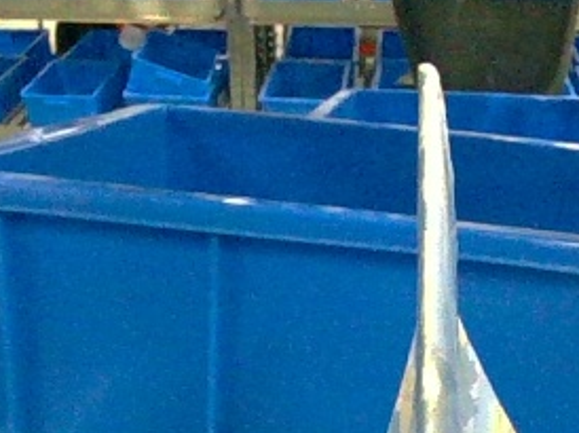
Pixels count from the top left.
please estimate depth for pixel x=569, y=298
I need it in m.
Answer: 0.36 m
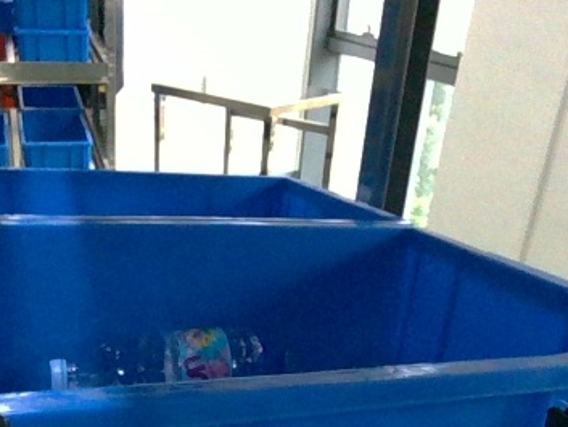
please estimate depth for pixel x=309, y=414
I need it in m.
Answer: 0.29 m
